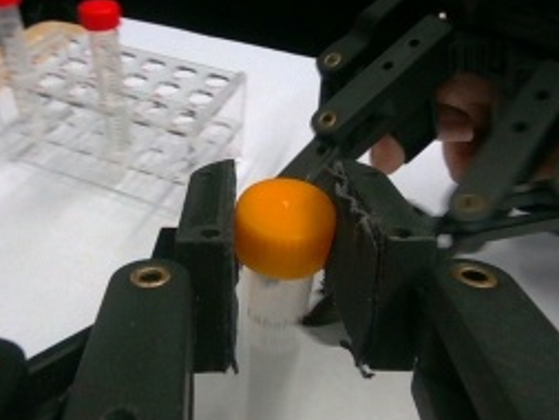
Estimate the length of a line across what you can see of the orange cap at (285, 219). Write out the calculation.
Actual size ≈ 2.2 cm
Endpoints: (285, 177), (285, 277)
Apparent size = 277 - 177 = 100 px
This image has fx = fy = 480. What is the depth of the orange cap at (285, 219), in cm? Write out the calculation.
Depth = focal length · actual size / apparent size = 480 · 2.2 / 100 = 10.6 cm
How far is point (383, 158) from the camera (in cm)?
17.3
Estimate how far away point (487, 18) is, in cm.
13.5
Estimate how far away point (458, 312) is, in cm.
6.2
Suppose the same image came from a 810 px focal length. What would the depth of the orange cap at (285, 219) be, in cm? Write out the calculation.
Depth = focal length · actual size / apparent size = 810 · 2.2 / 100 = 17.8 cm
